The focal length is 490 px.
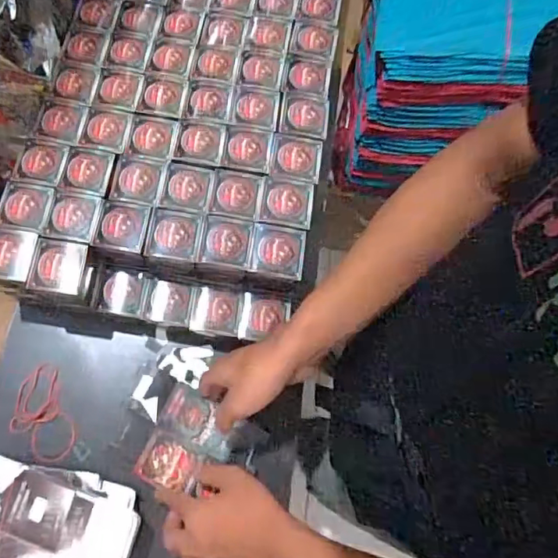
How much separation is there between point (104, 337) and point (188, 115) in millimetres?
316

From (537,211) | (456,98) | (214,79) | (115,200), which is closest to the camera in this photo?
(537,211)

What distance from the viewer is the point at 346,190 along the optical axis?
110.3 cm

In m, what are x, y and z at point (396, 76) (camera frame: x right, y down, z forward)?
(0.178, -0.323, 0.776)

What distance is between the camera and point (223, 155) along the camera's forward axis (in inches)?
23.01

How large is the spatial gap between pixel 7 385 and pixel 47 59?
52.4 centimetres

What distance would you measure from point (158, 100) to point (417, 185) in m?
0.334

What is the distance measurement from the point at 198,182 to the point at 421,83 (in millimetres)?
430

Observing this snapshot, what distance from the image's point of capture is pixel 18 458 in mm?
587

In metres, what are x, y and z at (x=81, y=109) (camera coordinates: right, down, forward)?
(-0.254, -0.219, 0.573)

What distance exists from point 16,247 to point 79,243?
72mm

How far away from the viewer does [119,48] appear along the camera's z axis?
1.963 feet

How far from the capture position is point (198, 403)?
625 millimetres

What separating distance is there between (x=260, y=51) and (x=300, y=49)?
0.179 feet

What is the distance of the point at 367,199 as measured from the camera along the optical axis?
1124 mm

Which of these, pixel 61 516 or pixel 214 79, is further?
pixel 214 79

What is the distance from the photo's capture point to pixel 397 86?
0.790 meters

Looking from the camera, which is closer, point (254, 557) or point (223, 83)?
point (254, 557)

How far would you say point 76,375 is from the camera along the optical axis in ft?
2.066

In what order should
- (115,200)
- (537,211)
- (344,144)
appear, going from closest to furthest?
(537,211) → (115,200) → (344,144)

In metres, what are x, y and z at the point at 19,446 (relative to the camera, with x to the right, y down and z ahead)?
(-0.319, 0.200, 0.591)

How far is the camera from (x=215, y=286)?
2.032 ft

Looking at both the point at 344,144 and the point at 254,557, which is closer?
the point at 254,557
